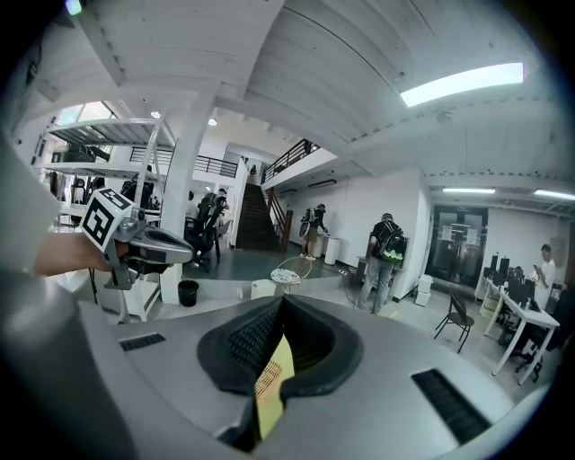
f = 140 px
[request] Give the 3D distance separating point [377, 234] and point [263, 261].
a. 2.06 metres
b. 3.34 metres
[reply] a.
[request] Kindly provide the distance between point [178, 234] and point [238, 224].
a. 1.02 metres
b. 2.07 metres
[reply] b.
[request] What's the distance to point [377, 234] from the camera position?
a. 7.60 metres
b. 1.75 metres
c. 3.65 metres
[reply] b.
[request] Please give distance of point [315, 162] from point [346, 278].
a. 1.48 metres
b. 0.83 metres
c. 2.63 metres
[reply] c.
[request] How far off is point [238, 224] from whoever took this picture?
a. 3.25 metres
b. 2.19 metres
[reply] a.
